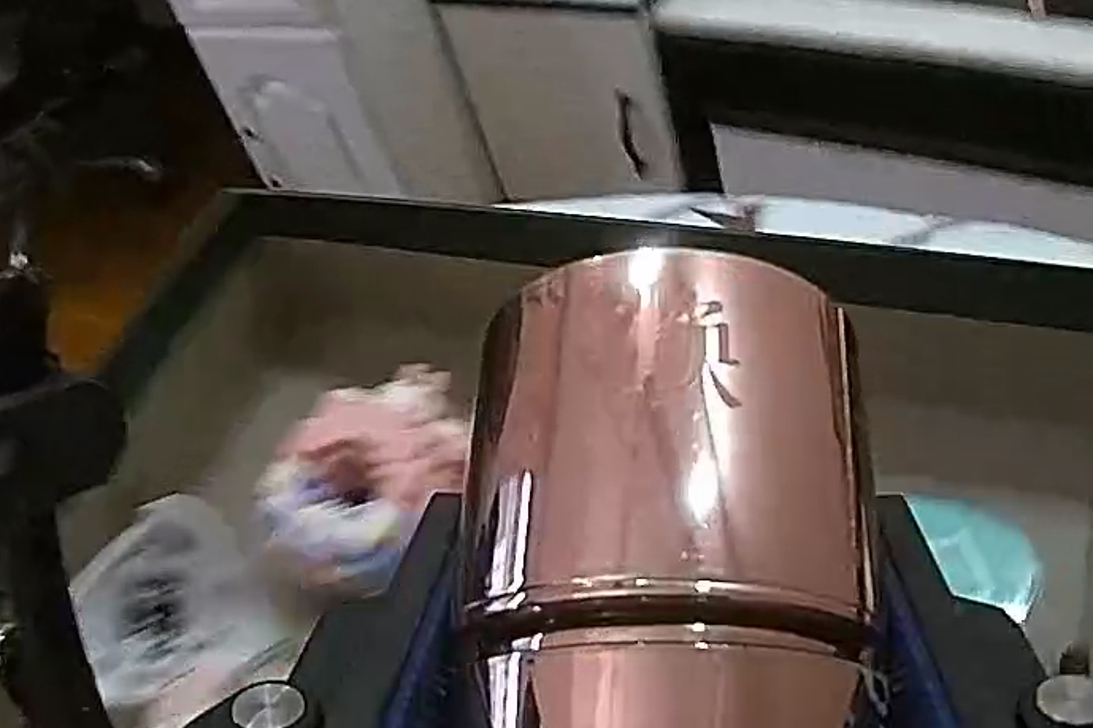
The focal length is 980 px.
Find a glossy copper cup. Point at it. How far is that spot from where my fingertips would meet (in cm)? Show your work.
Where the fingertips would meet: at (669, 548), depth ~ 12.9 cm
Glossy copper cup: at (665, 576), depth ~ 8.2 cm
Ahead = object depth - fingertip depth = 8.2 - 12.9 = -4.7 cm
Right of the fingertips ~ -0.1 cm
Down from the fingertips ~ -1.1 cm
Distance = sqrt(ahead**2 + right**2 + down**2) = sqrt((-4.7)**2 + (-0.1)**2 + (-1.1)**2) = 4.8 cm
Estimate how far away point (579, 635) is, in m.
0.08
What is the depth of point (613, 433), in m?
0.09
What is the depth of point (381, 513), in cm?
22.4
